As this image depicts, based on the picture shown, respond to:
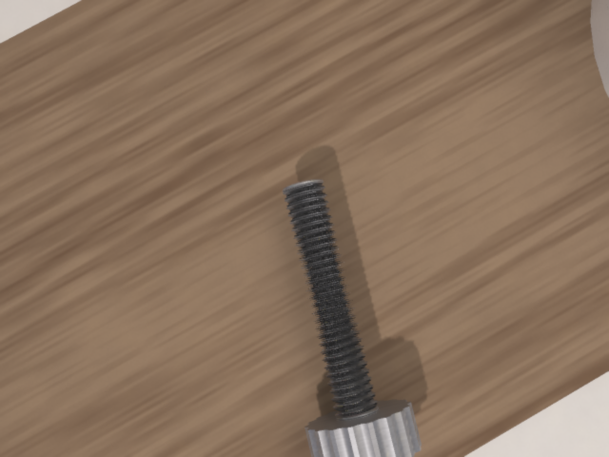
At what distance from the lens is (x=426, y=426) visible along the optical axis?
0.258 metres

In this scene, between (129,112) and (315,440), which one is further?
(129,112)

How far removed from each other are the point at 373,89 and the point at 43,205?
0.452 ft

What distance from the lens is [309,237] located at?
0.788 ft

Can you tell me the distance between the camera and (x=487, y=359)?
26.1 cm

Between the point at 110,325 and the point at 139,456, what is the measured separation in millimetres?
51

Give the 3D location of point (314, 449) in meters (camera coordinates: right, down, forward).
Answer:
(0.003, 0.075, 0.232)

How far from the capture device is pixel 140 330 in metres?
0.261

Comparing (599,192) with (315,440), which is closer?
(315,440)

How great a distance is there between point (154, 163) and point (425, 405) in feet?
0.461

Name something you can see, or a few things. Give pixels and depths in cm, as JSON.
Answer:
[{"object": "bolt", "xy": [343, 349], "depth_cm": 23.7}]

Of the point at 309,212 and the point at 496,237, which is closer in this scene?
the point at 309,212

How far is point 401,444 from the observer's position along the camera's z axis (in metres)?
0.225

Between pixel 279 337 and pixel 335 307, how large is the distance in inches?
1.32

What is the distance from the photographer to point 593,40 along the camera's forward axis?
0.273 metres

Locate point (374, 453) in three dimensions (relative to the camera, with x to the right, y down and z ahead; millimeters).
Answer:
(23, 73, 220)

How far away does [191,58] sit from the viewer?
0.272m

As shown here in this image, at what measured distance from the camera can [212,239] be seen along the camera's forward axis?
0.869 ft
